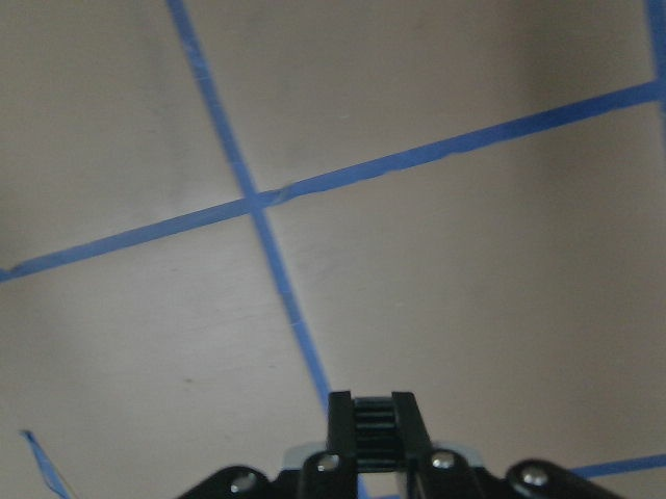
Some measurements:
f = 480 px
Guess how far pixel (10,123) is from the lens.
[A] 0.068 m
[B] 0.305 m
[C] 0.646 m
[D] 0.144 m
B
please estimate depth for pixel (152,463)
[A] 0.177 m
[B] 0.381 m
B
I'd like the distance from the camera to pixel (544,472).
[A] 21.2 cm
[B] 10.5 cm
B
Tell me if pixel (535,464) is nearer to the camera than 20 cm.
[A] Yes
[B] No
A
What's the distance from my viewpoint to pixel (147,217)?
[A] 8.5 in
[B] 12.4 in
B
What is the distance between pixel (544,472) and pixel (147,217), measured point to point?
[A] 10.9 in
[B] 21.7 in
A
